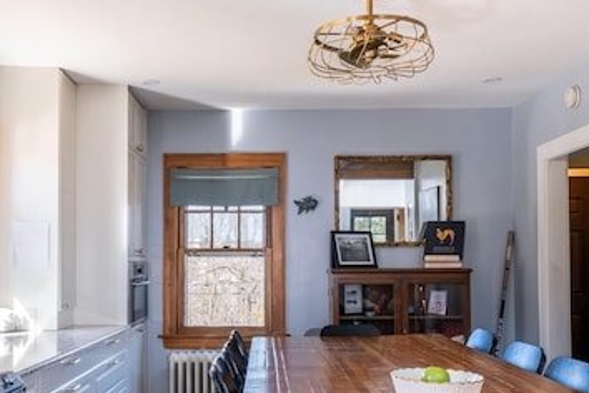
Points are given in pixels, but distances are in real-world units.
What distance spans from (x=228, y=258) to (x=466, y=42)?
2.45m

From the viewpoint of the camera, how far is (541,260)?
4.70 meters

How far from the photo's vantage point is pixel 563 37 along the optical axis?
3.71 meters

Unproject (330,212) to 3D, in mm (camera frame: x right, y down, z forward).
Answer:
(276, 130, 5239)

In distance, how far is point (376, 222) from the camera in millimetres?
5258

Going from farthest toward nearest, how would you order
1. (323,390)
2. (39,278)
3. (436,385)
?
(39,278) → (323,390) → (436,385)

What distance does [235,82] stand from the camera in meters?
4.50

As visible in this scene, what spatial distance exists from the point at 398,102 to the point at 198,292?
7.00 ft

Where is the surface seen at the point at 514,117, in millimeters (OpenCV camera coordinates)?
(1726, -612, 5358)

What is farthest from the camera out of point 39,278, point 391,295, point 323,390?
point 391,295

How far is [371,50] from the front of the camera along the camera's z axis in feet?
9.67

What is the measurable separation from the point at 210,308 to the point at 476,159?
7.92ft

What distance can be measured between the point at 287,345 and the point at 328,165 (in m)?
2.04

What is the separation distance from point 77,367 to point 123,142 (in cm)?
182

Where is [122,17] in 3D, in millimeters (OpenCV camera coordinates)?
(-853, -878, 3313)

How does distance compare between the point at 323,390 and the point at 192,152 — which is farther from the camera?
the point at 192,152

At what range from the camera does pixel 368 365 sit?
9.46 ft

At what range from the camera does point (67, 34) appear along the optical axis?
3549 millimetres

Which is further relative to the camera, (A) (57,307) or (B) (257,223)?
(B) (257,223)

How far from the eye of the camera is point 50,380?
112 inches

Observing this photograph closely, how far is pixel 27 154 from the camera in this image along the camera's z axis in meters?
4.09

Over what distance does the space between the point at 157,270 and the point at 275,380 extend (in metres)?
2.81

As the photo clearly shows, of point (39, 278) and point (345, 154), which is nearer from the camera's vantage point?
point (39, 278)
